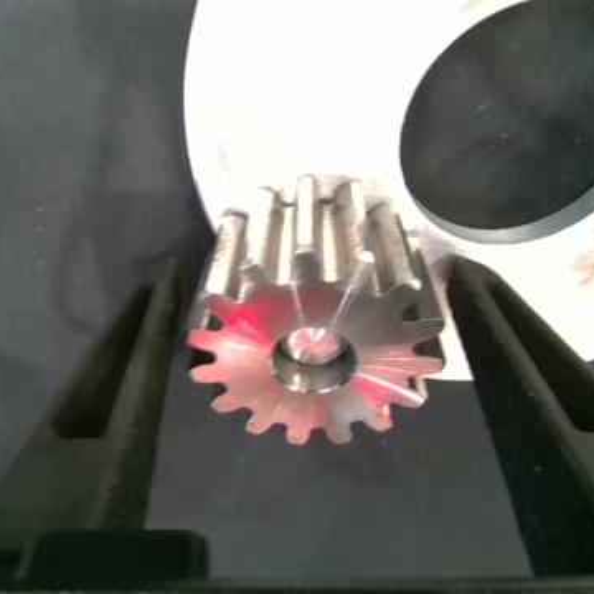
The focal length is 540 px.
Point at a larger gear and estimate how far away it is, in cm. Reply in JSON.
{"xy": [325, 324], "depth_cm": 9.6}
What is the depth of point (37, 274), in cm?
14.4
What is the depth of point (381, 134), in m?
0.111
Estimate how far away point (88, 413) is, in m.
0.084
